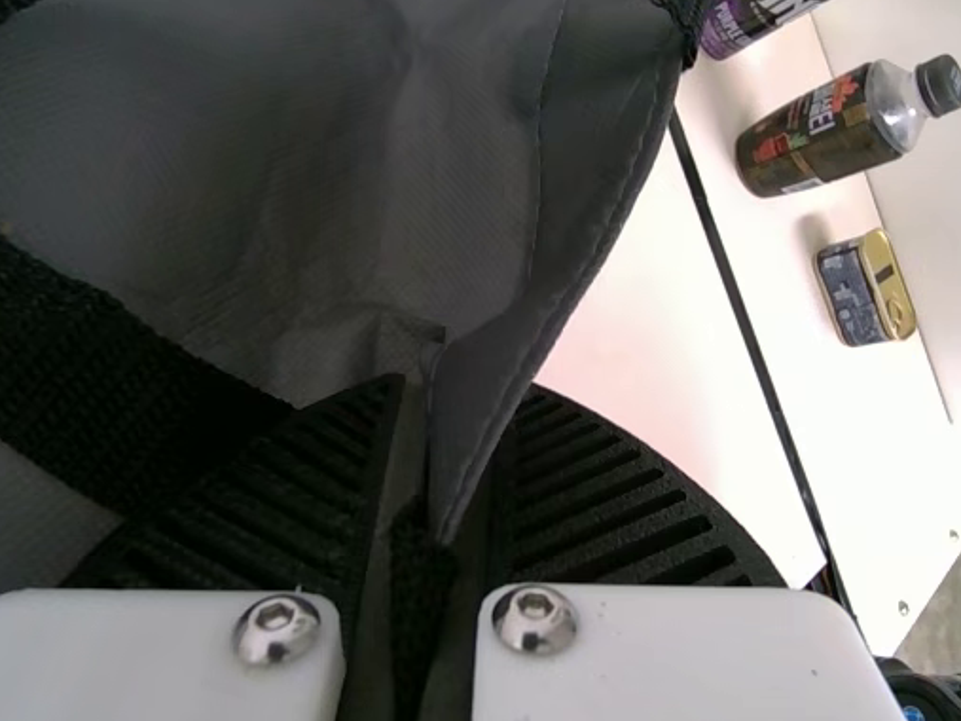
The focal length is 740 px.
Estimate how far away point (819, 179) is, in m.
0.590
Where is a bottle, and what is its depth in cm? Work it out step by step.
Position in the image: (863, 120)
Opposite edges: (830, 81), (872, 166)
Size in pixels = √((872 − 830)² + (166 − 81)²) = 95 px
Actual size ≈ 7.2 cm
Distance from the camera = focal length × actual size ÷ size in pixels = 740 × 7.2 ÷ 95 = 56.1 cm
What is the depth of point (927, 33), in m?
0.696
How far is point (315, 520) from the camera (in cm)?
8.9
